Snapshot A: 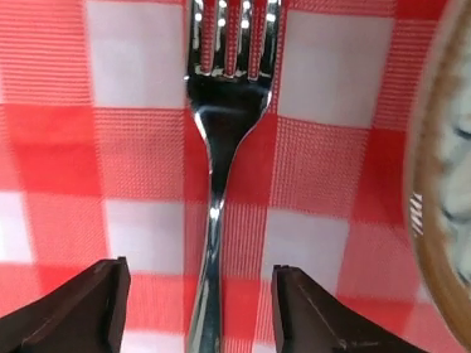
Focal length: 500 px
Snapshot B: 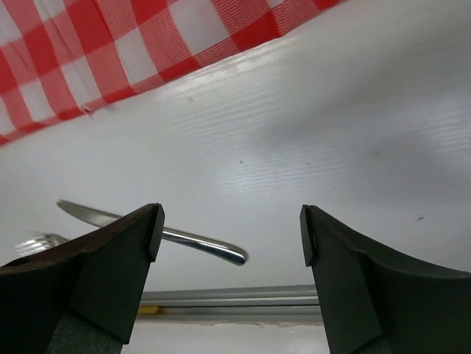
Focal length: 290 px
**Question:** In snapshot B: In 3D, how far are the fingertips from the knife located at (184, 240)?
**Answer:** That's about 16.2 centimetres.

